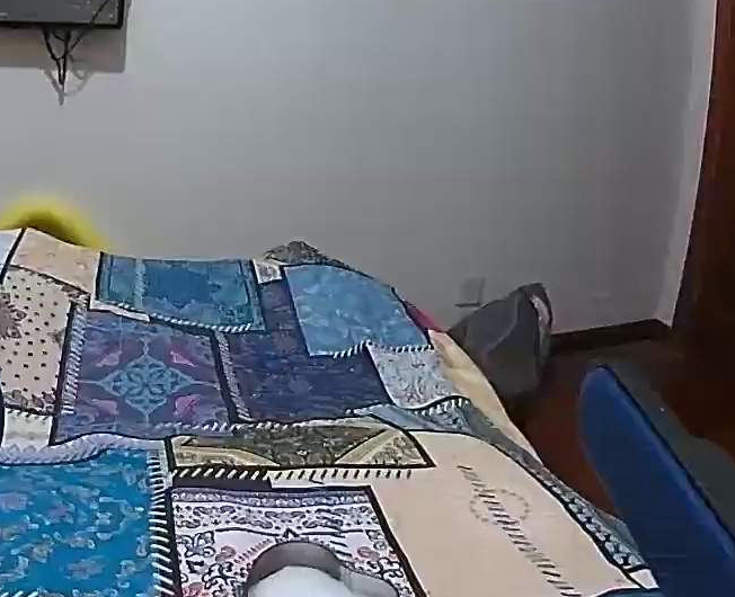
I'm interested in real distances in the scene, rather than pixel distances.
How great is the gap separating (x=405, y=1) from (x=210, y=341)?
3.882 ft

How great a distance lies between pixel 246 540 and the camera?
495 mm

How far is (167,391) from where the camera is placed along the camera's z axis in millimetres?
799

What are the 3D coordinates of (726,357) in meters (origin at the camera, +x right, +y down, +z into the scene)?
(1.192, 0.241, 2.090)

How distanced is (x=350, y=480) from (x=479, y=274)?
156.3 cm

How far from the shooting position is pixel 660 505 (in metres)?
0.091

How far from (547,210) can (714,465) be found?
211.3cm

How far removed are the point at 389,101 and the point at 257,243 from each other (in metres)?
0.517

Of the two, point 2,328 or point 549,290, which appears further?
point 549,290

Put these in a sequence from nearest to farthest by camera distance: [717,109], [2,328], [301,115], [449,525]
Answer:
[449,525] < [2,328] < [301,115] < [717,109]

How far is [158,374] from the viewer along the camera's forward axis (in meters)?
0.822

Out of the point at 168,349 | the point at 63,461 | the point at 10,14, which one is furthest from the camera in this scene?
the point at 10,14

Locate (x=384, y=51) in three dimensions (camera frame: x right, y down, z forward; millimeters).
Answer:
(53, -646, 1741)

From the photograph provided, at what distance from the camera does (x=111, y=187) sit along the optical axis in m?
1.615

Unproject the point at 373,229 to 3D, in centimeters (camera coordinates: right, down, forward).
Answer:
(1.7, -19.2, 191.8)

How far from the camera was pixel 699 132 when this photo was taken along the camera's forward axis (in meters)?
2.188

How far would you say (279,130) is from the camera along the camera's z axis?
1716mm

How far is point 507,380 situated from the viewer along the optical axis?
1.790m

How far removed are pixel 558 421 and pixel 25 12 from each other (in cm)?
174.7

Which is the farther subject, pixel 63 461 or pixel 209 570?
pixel 63 461

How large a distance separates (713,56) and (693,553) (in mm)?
2430

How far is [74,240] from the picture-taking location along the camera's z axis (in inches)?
63.55

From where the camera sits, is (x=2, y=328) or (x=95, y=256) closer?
(x=2, y=328)
